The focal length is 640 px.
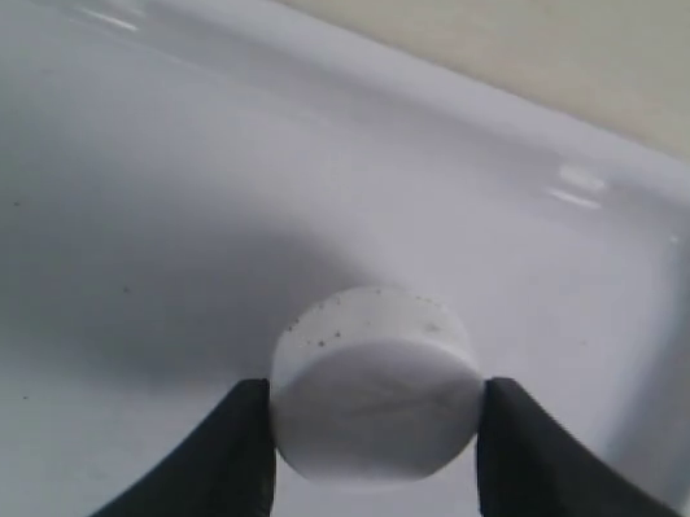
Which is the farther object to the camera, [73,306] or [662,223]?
[73,306]

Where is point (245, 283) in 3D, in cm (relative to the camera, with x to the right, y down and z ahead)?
(-2.1, 0.5, 13.5)

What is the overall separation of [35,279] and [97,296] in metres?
0.013

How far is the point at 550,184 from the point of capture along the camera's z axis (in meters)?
0.121

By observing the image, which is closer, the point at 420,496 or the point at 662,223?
the point at 420,496

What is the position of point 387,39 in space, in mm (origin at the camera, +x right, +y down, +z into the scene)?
(8, -41, 120)

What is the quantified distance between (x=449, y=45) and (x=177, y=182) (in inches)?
2.37

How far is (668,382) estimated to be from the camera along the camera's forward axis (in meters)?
0.129

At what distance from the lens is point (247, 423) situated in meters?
0.098

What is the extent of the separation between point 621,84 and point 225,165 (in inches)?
3.08

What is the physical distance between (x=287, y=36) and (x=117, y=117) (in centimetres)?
3.9

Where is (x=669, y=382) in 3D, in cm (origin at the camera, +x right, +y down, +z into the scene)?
(6.6, 2.5, 12.9)

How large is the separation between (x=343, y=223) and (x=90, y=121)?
0.054 meters

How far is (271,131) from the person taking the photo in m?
0.127

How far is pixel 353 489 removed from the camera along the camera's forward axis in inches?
3.16

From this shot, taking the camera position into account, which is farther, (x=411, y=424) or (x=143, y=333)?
(x=143, y=333)

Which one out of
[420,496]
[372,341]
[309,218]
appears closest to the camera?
[420,496]

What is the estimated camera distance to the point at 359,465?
0.282 ft

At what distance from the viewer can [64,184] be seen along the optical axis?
134 mm

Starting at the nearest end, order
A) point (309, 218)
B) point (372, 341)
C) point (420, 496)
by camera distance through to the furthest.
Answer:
1. point (420, 496)
2. point (372, 341)
3. point (309, 218)

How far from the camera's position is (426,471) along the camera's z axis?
0.084m

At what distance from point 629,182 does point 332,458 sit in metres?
0.074

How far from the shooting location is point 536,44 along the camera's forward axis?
11.9 centimetres
